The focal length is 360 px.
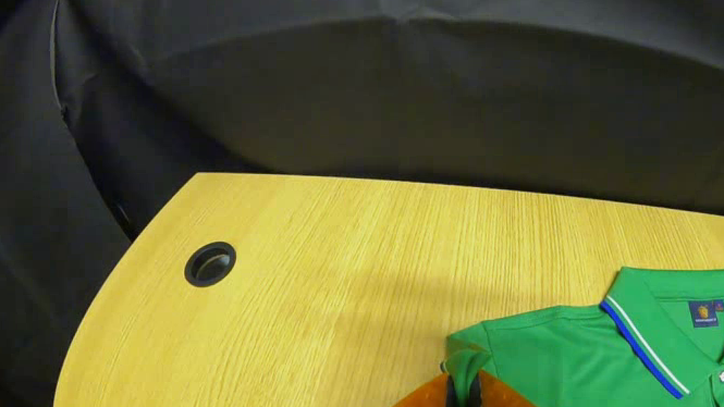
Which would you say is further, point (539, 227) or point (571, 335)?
point (539, 227)

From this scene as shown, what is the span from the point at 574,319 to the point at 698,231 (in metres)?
0.185

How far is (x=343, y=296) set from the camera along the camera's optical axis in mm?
231

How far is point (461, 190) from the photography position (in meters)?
0.305

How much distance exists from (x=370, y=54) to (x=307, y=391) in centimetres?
27.1

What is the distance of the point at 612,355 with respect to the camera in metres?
0.156

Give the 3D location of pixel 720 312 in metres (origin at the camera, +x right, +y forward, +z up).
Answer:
(0.263, 0.143, -0.091)

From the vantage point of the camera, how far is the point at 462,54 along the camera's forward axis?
23.4cm

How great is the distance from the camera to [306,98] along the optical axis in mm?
307

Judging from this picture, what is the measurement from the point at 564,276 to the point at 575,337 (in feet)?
0.174

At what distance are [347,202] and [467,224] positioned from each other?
0.111 m

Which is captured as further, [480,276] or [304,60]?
[304,60]

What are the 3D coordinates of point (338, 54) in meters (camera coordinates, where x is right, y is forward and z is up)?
(-0.028, 0.266, 0.138)

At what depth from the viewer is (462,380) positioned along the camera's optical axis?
0.403ft

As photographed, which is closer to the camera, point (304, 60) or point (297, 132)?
point (304, 60)

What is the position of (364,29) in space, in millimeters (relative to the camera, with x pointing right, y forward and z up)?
(-9, 244, 154)

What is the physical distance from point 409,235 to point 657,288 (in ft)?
0.647

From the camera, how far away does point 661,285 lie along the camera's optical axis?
0.175 meters

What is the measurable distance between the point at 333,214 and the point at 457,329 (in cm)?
15.8

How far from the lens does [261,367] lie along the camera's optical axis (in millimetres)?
194

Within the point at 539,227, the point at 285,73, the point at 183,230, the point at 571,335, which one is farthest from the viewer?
the point at 183,230

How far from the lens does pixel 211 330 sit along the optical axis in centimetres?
22.4

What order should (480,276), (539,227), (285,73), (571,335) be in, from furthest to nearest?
1. (285,73)
2. (539,227)
3. (480,276)
4. (571,335)
